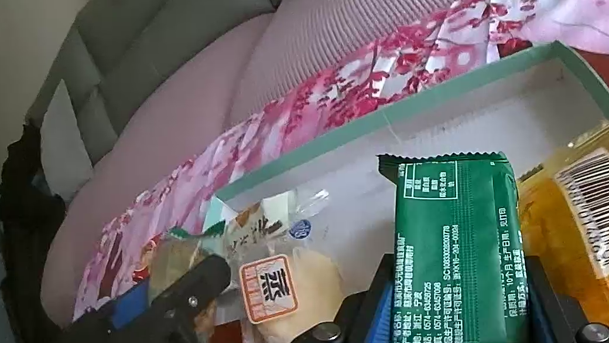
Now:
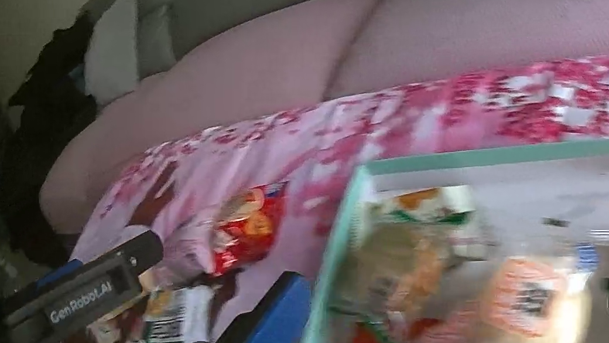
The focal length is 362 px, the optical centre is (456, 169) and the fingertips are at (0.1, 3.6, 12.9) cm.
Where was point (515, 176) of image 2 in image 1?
[327, 166]
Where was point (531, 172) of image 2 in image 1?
[340, 158]
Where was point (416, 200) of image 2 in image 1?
[247, 216]
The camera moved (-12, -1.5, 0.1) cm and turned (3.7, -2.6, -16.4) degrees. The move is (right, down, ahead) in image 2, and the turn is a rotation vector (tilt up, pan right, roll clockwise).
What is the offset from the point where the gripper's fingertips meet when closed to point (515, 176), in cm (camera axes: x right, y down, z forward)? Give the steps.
Match in image 1: (327, 166)
Lens distortion: small
Without the rotation = (327, 166) rotated by (-3.7, 2.6, 16.4) degrees = (348, 156)
Shift in x = 348 - 515 = -167 px
Pixels from centre = 348 - 456 = -108 px
Depth = (focal length × move right - pixels from centre × move ahead) / shift = (362 × (-12) - (-108) × 0.1) / (-167) = (-4344 - (-10.8)) / (-167) = -4333.2 / (-167) = 25.9 cm
Right of the camera = (x - centre x) × depth / focal length = (515 - 456) × 25.9 / 362 = 4.2 cm
Down from the camera = (y - centre y) × depth / focal length = (176 - 169) × 25.9 / 362 = 0.5 cm
From the fingertips = (right, down, depth) - fingertips = (4.2, 0.5, 25.9) - (0.1, 3.6, 12.9) = (4.1, -3.1, 13.0) cm
Between the fingers? no
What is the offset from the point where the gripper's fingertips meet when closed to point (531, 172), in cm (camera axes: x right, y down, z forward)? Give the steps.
Match in image 1: (340, 158)
Lens distortion: small
Without the rotation = (340, 158) rotated by (-3.7, 2.6, 16.4) degrees = (362, 152)
Shift in x = 362 - 531 = -169 px
Pixels from centre = 362 - 456 = -94 px
Depth = (focal length × move right - pixels from centre × move ahead) / shift = (362 × (-12) - (-94) × 0.1) / (-169) = (-4344 - (-9.4)) / (-169) = -4334.6 / (-169) = 25.6 cm
Right of the camera = (x - centre x) × depth / focal length = (531 - 456) × 25.6 / 362 = 5.3 cm
Down from the camera = (y - centre y) × depth / focal length = (172 - 169) × 25.6 / 362 = 0.2 cm
From the fingertips = (right, down, depth) - fingertips = (5.3, 0.2, 25.6) - (0.1, 3.6, 12.9) = (5.2, -3.4, 12.7) cm
Between the fingers? no
